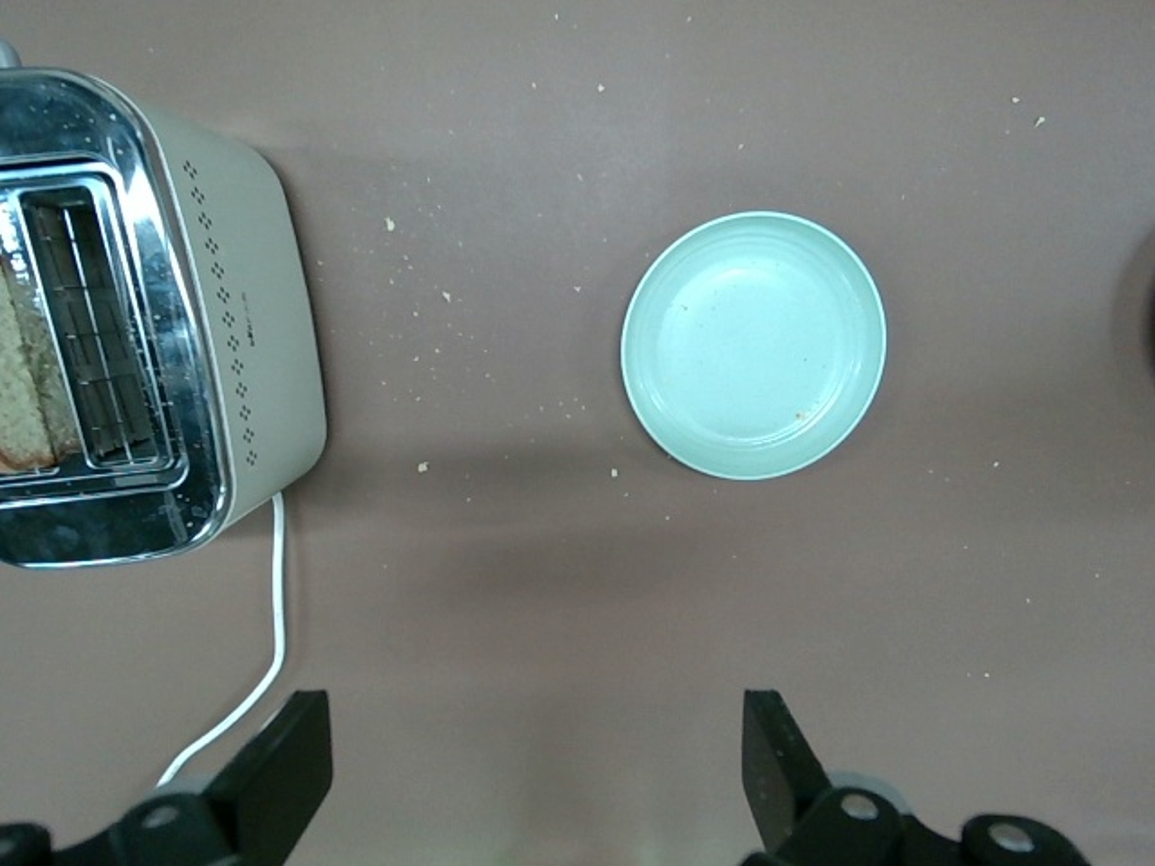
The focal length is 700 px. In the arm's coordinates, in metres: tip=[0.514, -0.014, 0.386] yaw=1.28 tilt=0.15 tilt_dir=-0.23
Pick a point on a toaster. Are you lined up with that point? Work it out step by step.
Toaster: pixel (163, 405)
Going straight down, the gripper lands at: (564, 400)
Gap right in the image ≈ -0.202 m
Gap up in the image ≈ 0.036 m
Image right, in the arm's axes = (cos(yaw), sin(yaw)) = (cos(1.28), sin(1.28)) = (0.287, 0.958)
Image up, in the arm's axes = (-sin(yaw), cos(yaw)) = (-0.958, 0.287)
Move = gap right × image right + gap up × image up = -0.202 × (0.287, 0.958) + 0.036 × (-0.958, 0.287) = (-0.092, -0.183) m
Target = tip + move = (0.514, -0.014) + (-0.092, -0.183) = (0.422, -0.197) m
Distance to move = √((-0.092)² + (-0.183)²) = 0.205 m
Lined up (within 0.02 m)? 0.205 ≥ 0.02, so no
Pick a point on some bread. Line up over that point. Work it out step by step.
Bread: pixel (38, 428)
Going straight down, the gripper lands at: (564, 400)
Gap right in the image ≈ -0.261 m
Gap up in the image ≈ 0.026 m (as if seen from straight overhead; perspective puts the point's pixel below the landing spot)
Image right, in the arm's axes = (cos(yaw), sin(yaw)) = (cos(1.28), sin(1.28)) = (0.287, 0.958)
Image up, in the arm's axes = (-sin(yaw), cos(yaw)) = (-0.958, 0.287)
Move = gap right × image right + gap up × image up = -0.261 × (0.287, 0.958) + 0.026 × (-0.958, 0.287) = (-0.100, -0.243) m
Target = tip + move = (0.514, -0.014) + (-0.100, -0.243) = (0.414, -0.257) m
Distance to move = √((-0.100)² + (-0.243)²) = 0.263 m
Lined up already (within 0.02 m)? 0.263 ≥ 0.02, so no
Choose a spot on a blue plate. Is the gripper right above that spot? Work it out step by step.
Blue plate: pixel (755, 323)
Going straight down, the gripper lands at: (564, 400)
Gap right in the image ≈ 0.146 m
Gap up in the image ≈ 0.057 m
Image right, in the arm's axes = (cos(yaw), sin(yaw)) = (cos(1.28), sin(1.28)) = (0.287, 0.958)
Image up, in the arm's axes = (-sin(yaw), cos(yaw)) = (-0.958, 0.287)
Move = gap right × image right + gap up × image up = 0.146 × (0.287, 0.958) + 0.057 × (-0.958, 0.287) = (-0.013, 0.156) m
Target = tip + move = (0.514, -0.014) + (-0.013, 0.156) = (0.501, 0.142) m
Distance to move = √((-0.013)² + 0.156²) = 0.157 m
Lined up (within 0.02 m)? 0.157 ≥ 0.02, so no
